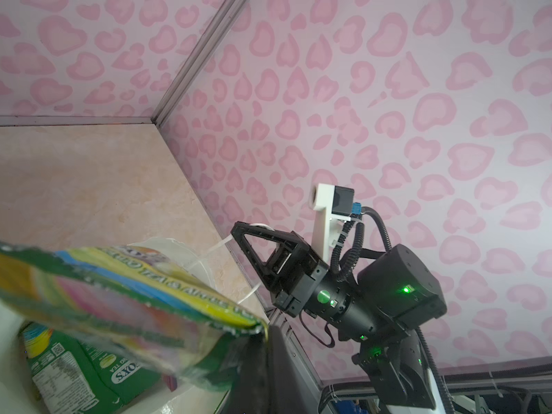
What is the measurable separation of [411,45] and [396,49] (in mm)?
25

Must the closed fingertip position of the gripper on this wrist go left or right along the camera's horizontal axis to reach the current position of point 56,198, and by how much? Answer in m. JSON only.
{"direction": "left", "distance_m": 0.441}

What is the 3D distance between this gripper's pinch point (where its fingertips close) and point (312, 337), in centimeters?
78.3

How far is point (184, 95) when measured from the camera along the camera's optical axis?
0.717 meters

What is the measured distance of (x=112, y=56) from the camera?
1.624 feet

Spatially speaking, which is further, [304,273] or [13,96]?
[13,96]

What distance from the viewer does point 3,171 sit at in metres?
0.403

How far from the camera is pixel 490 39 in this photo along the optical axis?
16.83 inches

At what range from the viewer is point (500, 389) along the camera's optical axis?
0.538 meters

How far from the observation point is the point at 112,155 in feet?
1.891

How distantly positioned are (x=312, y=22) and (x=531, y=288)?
0.702 m

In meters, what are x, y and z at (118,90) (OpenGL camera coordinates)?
(-0.411, 0.282, -0.581)

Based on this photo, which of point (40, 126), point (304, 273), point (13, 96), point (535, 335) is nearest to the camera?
point (304, 273)

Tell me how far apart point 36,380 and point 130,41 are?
0.591 meters

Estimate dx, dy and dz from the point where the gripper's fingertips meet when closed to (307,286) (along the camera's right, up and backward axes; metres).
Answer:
(0.038, -0.028, -0.155)

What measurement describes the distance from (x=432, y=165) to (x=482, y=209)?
0.128 metres

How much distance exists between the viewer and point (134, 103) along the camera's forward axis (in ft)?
2.140

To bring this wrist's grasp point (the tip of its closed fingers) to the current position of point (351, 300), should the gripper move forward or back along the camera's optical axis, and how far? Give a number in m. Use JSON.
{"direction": "forward", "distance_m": 0.183}

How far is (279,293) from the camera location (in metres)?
0.254

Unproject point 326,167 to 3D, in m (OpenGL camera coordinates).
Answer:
(0.128, 0.095, -0.608)

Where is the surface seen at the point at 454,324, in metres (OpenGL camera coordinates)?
(0.431, -0.267, -0.585)

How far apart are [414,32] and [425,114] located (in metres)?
0.148

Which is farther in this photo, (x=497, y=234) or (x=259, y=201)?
(x=259, y=201)

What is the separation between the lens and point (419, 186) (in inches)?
21.09

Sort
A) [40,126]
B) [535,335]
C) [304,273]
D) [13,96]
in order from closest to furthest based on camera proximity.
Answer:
[304,273]
[13,96]
[40,126]
[535,335]

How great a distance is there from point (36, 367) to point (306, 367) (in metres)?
0.708

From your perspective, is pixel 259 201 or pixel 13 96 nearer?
pixel 13 96
